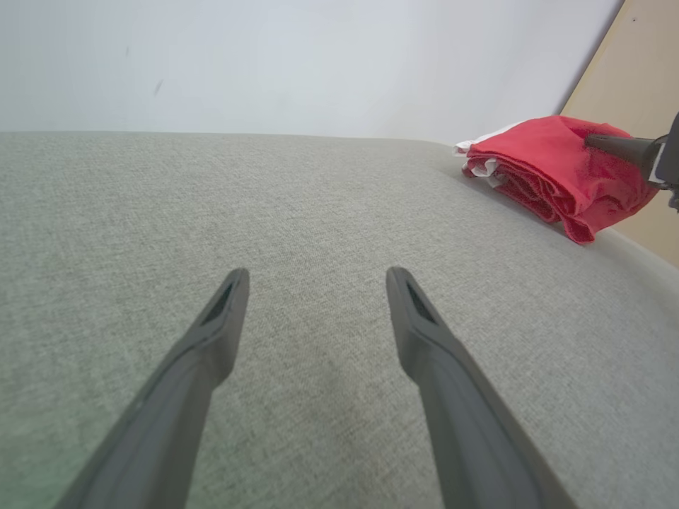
Compared with the point at (541,442), is the point at (147,172) farther from the camera?
Answer: Yes
Find the real distance, not the image one, between the point at (541,442) and the point at (289,481). No need to be exact.
Answer: 92 millimeters
distance camera the point at (581,203)
No need to be exact.
Answer: 302 millimeters
how far past the point at (289,481) is the point at (443,297), depth-wise
No need to be exact.
Answer: 88 millimeters
Distance of the point at (573,360) from the lens? No need to be exact.
Answer: 171 millimeters
Looking at this photo, what's the depth of the point at (513,329)? No need to be exact.
Answer: 173 millimeters
